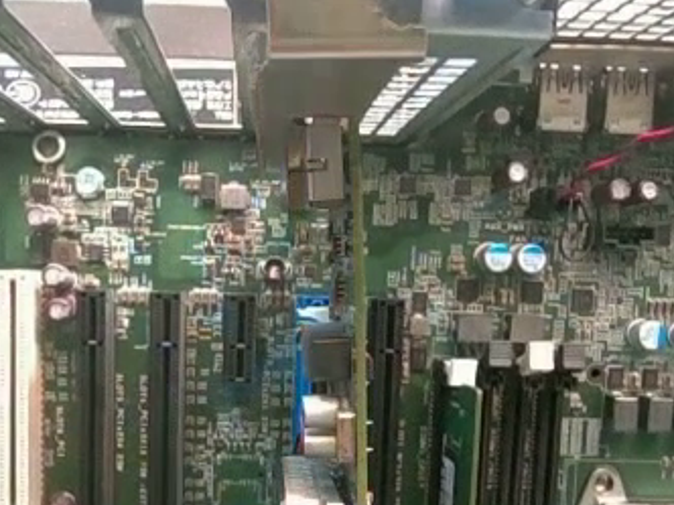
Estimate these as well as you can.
Find the distance between pixel (445, 57) and the camera. Roughly is fine.
=> 14 centimeters.
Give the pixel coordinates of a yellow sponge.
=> Not visible.
